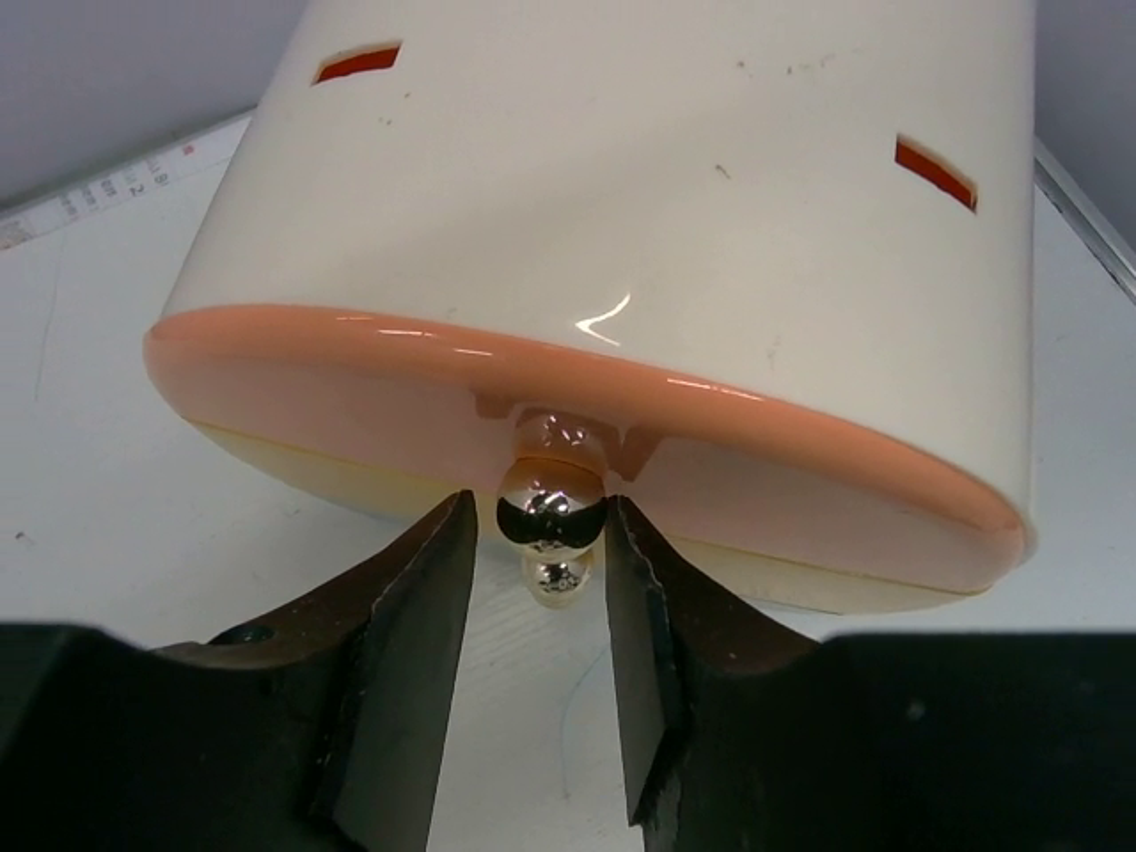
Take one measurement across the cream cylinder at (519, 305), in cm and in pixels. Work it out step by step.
True size ≈ 17.5 cm
Edge pixels: (167, 305), (1030, 305)
Size in the image = 1030 - 167 = 863 px
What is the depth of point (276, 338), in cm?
11.9
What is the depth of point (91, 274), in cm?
39.3
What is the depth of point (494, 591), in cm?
34.2
